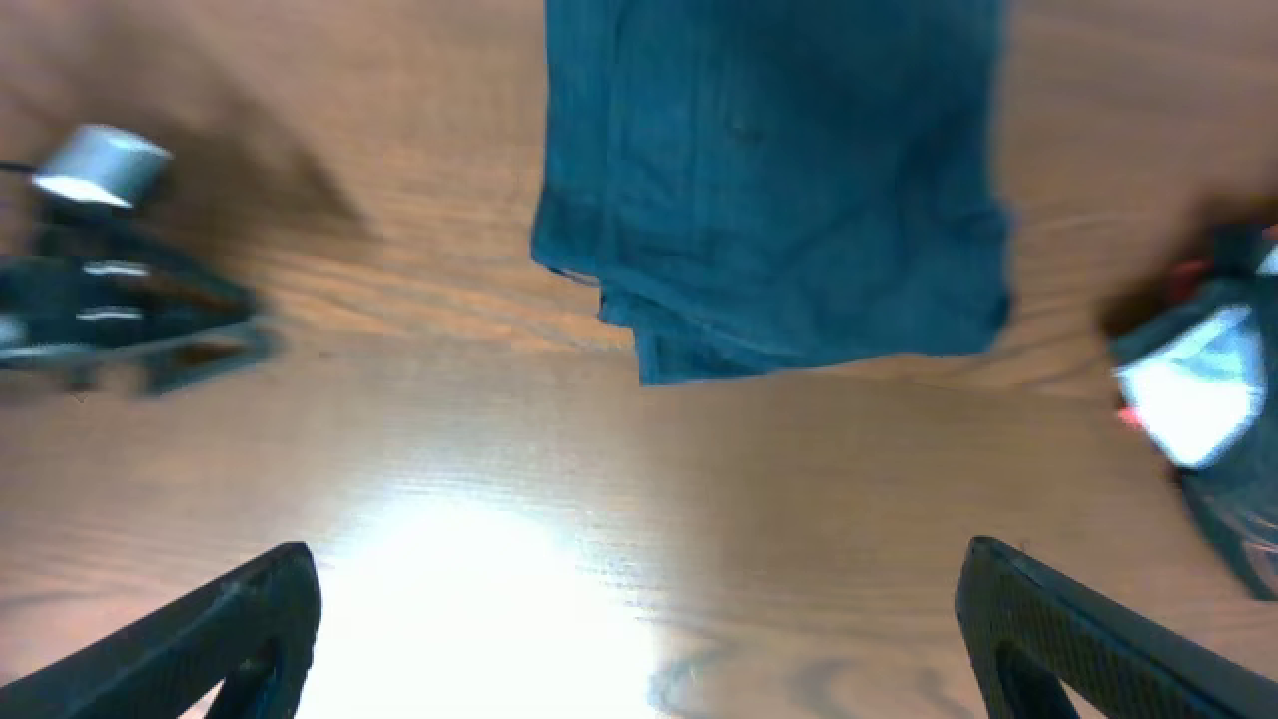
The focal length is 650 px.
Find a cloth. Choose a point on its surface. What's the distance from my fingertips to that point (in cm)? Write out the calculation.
Where the fingertips would meet: pixel (631, 594), depth: about 9.5 cm
Cloth: pixel (773, 210), depth: about 37.0 cm
Ahead = object depth - fingertip depth = 37.0 - 9.5 = 27.5 cm
Right of the fingertips: about 8.0 cm
Down from the fingertips: about -11.8 cm
Distance = sqrt(ahead^2 + right^2 + down^2) = sqrt(27.5^2 + 8.0^2 + (-11.8)^2) = 31.0 cm
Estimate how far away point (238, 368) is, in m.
0.412
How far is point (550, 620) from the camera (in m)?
0.411
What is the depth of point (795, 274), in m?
0.363
